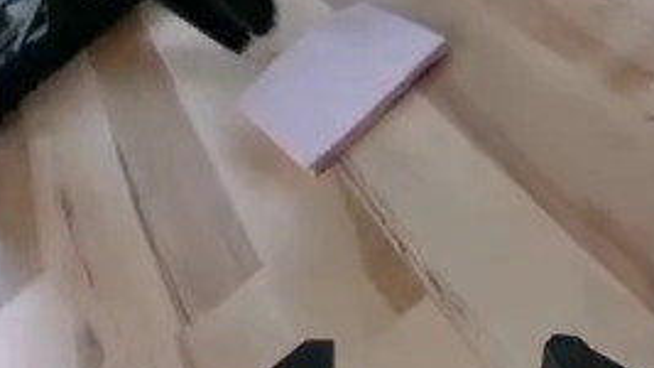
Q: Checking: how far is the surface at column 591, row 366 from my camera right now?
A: approximately 9.3 cm
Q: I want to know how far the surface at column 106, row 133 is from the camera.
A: approximately 46.0 cm
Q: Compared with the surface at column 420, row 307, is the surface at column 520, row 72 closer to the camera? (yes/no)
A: no
